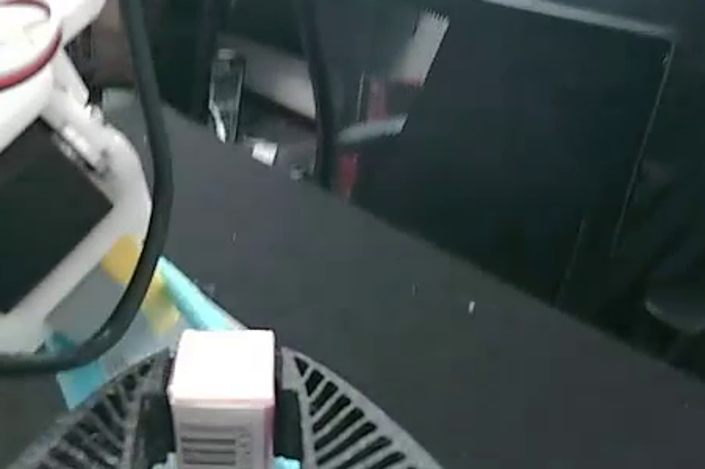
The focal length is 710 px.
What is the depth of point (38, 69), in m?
0.14
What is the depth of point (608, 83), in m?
0.59
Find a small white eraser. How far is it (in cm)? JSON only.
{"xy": [219, 444], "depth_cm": 12.5}
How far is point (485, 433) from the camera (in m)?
0.36
